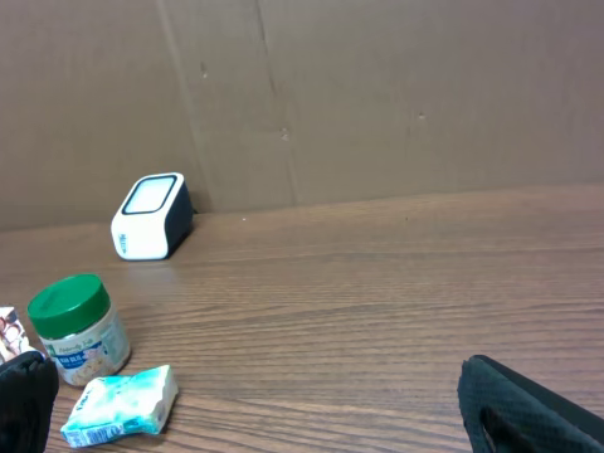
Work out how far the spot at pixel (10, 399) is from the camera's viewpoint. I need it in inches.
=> 2.9 in
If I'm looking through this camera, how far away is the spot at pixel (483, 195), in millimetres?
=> 579 mm
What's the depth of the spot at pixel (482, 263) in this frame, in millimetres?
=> 438 mm
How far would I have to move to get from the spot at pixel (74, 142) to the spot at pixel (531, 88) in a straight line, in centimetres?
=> 70.6 cm
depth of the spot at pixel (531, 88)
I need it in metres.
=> 0.526 m
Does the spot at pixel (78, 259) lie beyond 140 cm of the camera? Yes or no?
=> no
